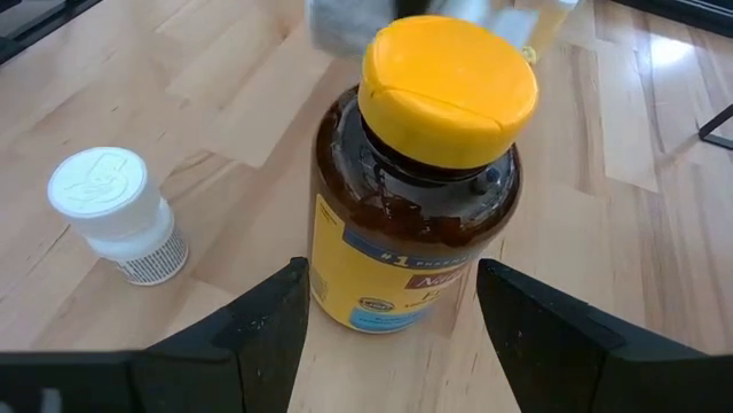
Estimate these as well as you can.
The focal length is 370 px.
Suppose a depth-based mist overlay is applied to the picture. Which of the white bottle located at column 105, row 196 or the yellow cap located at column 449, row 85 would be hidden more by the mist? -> the white bottle
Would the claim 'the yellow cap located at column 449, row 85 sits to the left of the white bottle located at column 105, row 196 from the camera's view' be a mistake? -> yes
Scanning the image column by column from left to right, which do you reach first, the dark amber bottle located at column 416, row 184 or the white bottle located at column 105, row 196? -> the white bottle
